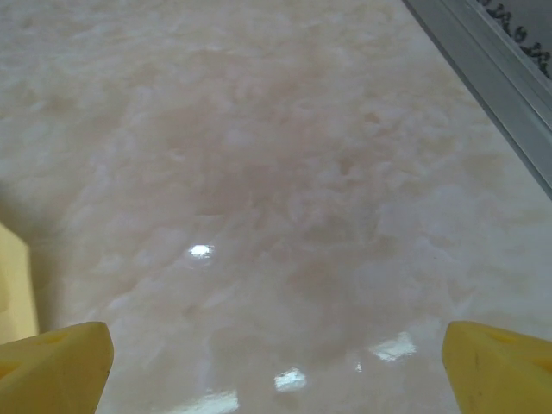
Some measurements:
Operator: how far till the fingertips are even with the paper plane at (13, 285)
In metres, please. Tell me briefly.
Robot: 0.127 m along the approach axis.
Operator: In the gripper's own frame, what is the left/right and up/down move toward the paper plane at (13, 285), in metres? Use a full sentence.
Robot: It's 0.190 m to the left and 0.082 m down in the gripper's frame.
